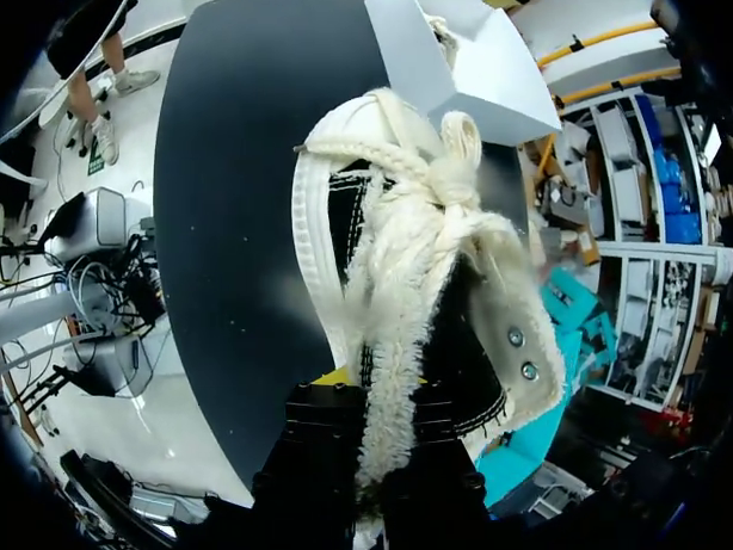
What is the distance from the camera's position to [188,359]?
27.5cm

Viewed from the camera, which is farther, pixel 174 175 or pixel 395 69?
pixel 395 69

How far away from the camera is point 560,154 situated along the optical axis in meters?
1.526

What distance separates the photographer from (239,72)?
0.255 m

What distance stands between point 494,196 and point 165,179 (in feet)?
1.829

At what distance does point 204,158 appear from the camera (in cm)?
26.1

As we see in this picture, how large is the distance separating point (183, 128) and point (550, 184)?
1790mm

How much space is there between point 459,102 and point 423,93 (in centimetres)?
5.8

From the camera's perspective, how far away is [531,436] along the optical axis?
17.32 inches

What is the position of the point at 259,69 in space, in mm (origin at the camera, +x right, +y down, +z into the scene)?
(-167, -313, 265)

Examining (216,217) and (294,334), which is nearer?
(216,217)

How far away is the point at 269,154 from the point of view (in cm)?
29.2

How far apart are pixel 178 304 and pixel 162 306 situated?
741 millimetres

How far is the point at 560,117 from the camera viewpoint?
145.1 centimetres

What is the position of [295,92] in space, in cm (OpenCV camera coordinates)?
(-10.7, -26.8, 29.1)

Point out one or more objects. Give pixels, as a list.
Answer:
- shoe (406, 248)

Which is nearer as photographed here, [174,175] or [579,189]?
[174,175]

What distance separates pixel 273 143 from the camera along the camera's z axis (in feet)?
0.958
